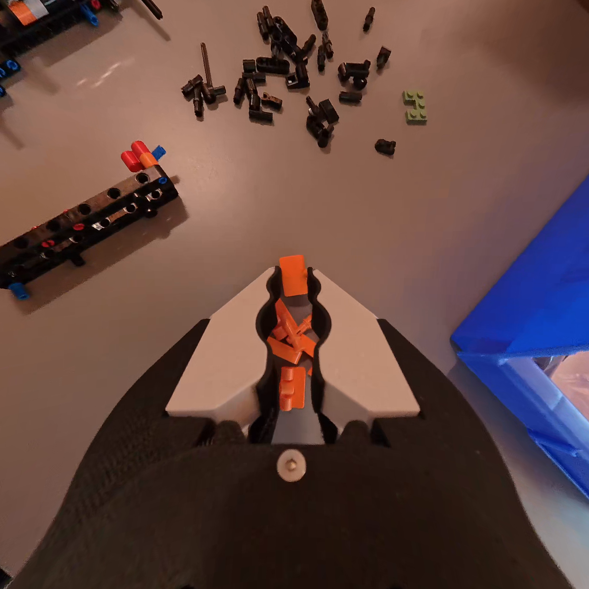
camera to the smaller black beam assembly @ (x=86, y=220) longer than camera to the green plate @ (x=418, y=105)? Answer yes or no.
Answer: No
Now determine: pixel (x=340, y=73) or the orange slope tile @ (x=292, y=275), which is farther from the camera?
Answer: Pixel (x=340, y=73)
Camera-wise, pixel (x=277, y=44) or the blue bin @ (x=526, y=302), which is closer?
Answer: The blue bin @ (x=526, y=302)
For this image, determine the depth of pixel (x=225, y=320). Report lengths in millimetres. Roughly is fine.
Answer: About 93 mm
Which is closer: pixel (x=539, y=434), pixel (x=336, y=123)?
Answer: Pixel (x=539, y=434)
